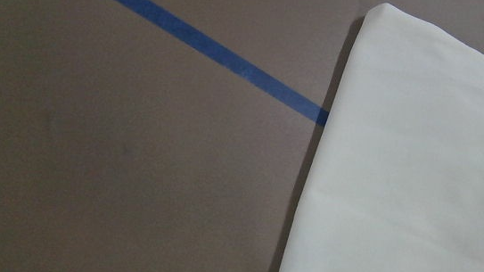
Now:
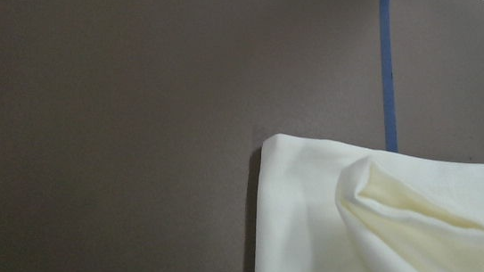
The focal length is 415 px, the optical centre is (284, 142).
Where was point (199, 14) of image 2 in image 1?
out of view
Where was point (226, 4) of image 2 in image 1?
out of view
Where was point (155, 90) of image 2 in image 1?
out of view
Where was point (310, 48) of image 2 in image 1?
out of view
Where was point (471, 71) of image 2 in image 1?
out of view
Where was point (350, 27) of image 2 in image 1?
out of view
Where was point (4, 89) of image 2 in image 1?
out of view
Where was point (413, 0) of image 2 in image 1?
out of view
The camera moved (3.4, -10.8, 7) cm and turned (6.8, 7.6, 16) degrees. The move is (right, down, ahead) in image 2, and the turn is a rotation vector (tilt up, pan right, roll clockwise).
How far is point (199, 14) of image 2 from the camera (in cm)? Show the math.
Same point in image 1: out of view, so can't triangulate
Estimated depth ≈ 27.3 cm
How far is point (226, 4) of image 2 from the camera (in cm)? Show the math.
Same point in image 1: out of view, so can't triangulate
Estimated depth ≈ 28.7 cm
